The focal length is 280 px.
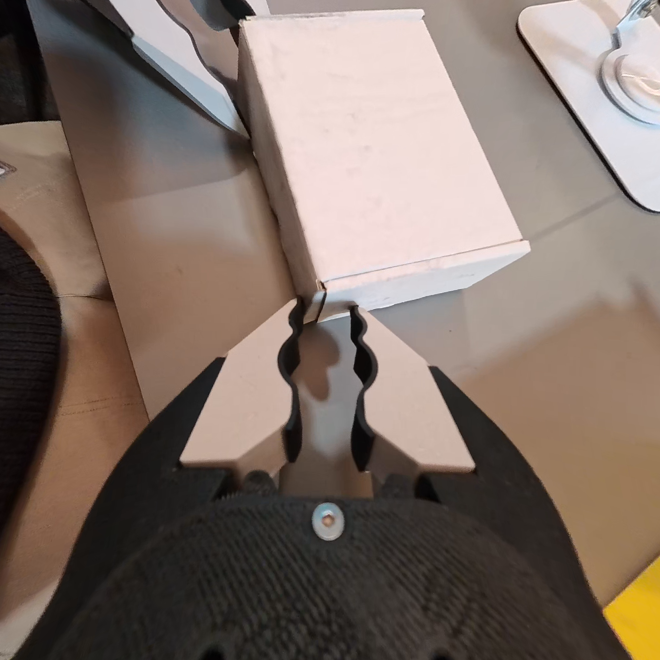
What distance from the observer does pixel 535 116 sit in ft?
0.765

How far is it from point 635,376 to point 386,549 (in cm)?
24.5

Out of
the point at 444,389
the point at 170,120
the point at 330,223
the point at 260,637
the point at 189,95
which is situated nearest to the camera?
the point at 260,637

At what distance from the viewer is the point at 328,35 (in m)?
0.147

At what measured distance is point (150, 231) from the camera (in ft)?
0.538

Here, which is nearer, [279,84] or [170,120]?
[279,84]

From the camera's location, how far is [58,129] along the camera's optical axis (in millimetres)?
268

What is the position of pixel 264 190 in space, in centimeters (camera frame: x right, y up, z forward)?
(-4.3, 9.1, 18.1)

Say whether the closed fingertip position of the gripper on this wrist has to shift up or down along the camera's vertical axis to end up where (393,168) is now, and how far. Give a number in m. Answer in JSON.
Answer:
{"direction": "up", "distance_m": 0.064}

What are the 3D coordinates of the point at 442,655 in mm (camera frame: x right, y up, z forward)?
(15, -43, 37)

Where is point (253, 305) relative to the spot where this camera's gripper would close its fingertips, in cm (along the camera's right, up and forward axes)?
(-4.5, 0.0, 1.1)

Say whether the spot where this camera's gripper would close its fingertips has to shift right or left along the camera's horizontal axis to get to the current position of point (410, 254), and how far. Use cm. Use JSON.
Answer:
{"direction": "right", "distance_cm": 3.6}

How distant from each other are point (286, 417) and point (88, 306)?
24.4cm

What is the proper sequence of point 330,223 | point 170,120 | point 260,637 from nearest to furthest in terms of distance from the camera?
point 260,637
point 330,223
point 170,120

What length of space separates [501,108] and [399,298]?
0.206 m

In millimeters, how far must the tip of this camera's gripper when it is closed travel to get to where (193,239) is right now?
93

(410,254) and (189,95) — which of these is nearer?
(410,254)

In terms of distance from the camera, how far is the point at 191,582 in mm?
43

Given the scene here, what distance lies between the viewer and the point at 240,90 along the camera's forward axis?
172mm

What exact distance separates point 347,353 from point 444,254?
2.94 inches

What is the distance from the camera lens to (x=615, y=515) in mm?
165

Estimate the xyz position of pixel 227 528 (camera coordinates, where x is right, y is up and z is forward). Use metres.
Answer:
(-0.018, -0.035, 0.049)

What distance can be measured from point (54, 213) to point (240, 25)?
0.735ft

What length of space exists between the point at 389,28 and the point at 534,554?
0.767ft

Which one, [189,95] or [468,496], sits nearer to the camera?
[468,496]

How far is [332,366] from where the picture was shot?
16.2 centimetres

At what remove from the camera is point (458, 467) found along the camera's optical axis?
2.47 inches
